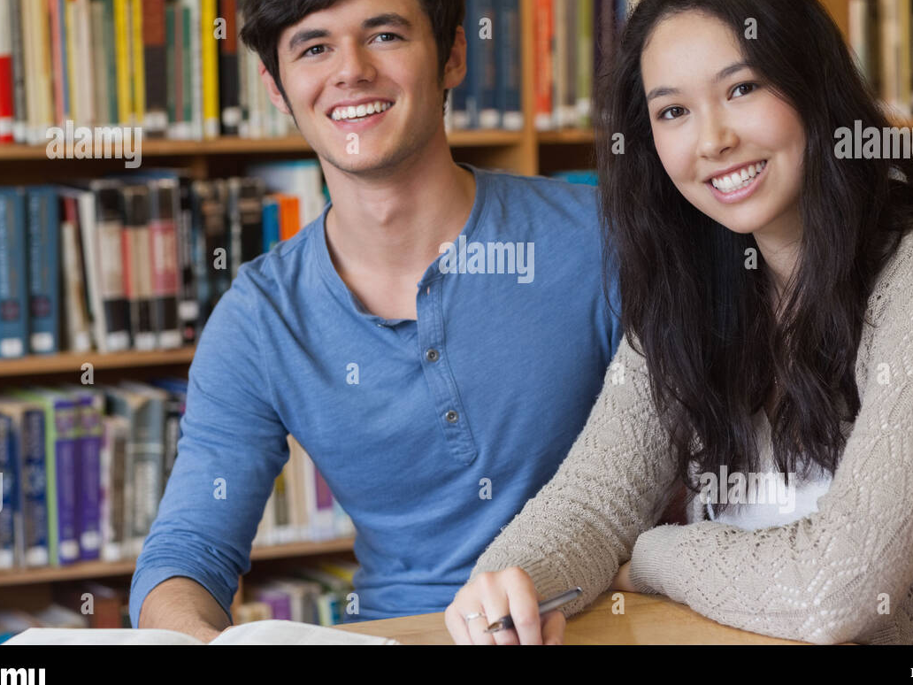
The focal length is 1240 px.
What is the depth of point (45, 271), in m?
2.357
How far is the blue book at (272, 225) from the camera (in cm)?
250.8
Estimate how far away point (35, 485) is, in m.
2.385
